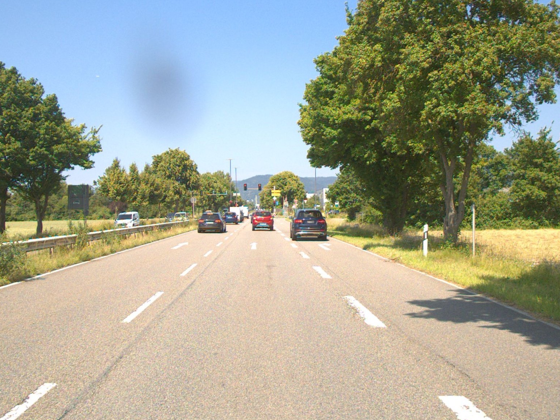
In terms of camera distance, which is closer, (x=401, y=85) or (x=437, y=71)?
(x=437, y=71)

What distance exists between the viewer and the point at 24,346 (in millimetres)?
6612

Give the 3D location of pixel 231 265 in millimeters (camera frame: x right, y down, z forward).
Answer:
(-1394, 1496, 16617)

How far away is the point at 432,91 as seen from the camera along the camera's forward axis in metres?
17.9

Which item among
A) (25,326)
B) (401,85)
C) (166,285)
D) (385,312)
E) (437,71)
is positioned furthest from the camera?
(401,85)

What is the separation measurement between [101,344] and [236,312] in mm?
2626

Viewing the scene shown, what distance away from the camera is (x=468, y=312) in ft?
29.6

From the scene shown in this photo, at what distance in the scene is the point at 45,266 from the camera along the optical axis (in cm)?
1473

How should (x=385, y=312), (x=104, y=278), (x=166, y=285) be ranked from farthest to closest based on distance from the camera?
(x=104, y=278)
(x=166, y=285)
(x=385, y=312)

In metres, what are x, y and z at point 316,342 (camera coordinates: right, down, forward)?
(0.44, 1.49, 6.92)

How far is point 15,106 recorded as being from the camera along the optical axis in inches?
1750

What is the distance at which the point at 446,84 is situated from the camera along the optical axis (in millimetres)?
17236

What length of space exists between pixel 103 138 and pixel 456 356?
170ft

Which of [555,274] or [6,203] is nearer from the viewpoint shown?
[555,274]

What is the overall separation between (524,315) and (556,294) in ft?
8.27

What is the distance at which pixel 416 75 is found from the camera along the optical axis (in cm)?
1768

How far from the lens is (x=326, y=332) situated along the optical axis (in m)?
7.47

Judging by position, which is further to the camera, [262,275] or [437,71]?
[437,71]

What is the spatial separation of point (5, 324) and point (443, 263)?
12.5 meters

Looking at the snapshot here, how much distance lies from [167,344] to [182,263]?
34.8 feet

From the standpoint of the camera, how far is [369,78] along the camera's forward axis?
23025 mm

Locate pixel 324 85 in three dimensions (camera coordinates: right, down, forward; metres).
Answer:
(2.53, -6.72, 33.13)

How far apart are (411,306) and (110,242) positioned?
1549 cm
